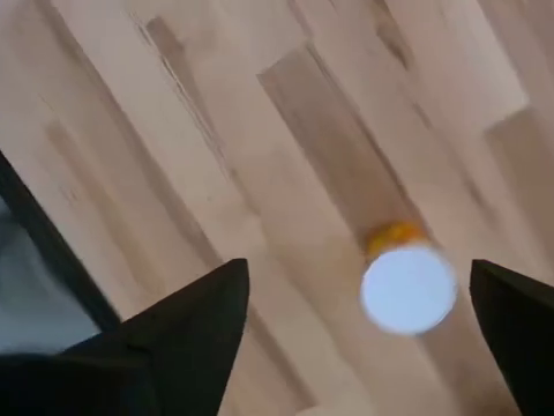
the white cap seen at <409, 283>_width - 0.05 m
